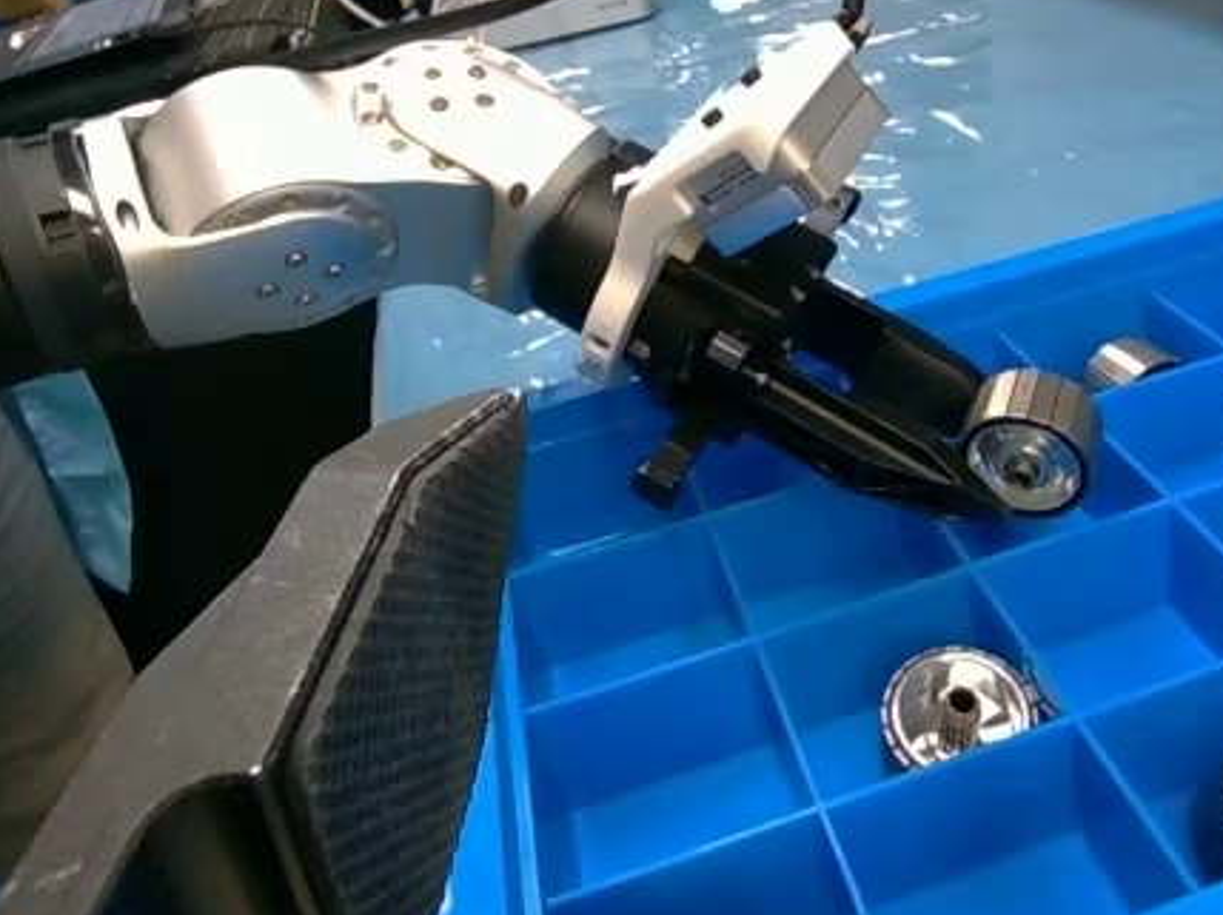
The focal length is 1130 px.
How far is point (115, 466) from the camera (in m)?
0.77
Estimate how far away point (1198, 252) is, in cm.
37.5
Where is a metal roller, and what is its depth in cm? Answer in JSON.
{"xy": [1033, 420], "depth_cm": 27.2}
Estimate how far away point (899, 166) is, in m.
0.63
